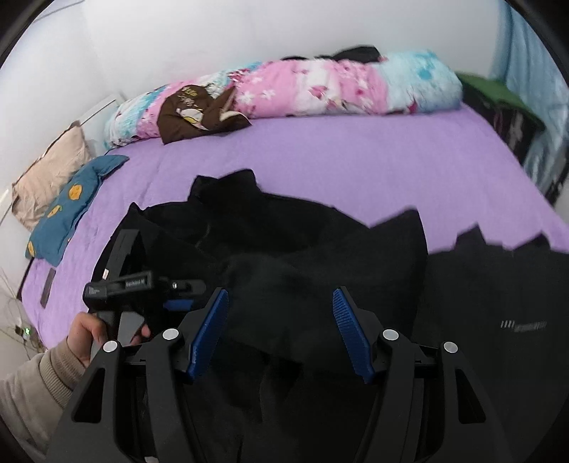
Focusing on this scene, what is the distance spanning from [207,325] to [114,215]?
0.740 metres

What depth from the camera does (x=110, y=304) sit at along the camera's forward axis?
196mm

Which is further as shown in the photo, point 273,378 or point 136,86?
point 136,86

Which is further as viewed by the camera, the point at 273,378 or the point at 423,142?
the point at 423,142

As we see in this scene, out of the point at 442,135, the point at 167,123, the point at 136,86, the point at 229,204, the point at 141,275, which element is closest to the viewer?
the point at 141,275

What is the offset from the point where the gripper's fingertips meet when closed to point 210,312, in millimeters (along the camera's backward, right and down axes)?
(34, -34, -2)

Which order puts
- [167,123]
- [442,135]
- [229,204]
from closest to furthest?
[229,204] → [442,135] → [167,123]

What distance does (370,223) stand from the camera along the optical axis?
1.264 feet

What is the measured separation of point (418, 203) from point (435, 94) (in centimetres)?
55.3

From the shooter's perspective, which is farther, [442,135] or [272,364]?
[442,135]

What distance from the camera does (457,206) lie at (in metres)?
0.354

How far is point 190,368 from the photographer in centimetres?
6.3

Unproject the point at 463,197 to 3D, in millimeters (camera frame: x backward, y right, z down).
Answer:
(-361, 422, -96)

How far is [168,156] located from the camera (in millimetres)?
746

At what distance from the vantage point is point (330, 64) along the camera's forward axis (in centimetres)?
68.3

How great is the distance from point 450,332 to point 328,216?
0.280 metres

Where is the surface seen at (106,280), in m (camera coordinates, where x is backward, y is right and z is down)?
(-0.209, -0.219, 0.052)

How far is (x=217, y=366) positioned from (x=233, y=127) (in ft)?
2.529

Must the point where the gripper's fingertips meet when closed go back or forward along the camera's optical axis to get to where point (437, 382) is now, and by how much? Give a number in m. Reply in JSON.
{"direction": "back", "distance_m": 0.078}

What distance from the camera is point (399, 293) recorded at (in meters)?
0.195

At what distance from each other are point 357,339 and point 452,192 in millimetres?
495

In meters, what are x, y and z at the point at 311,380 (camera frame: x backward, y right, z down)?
(-0.193, 0.034, 0.148)

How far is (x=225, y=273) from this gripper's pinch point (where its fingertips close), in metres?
0.237

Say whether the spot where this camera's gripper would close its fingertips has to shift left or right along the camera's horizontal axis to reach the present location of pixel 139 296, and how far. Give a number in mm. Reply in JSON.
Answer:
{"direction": "left", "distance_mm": 161}

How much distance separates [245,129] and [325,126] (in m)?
0.297

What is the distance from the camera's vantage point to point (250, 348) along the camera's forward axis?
27.2cm

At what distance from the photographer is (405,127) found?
1.862ft
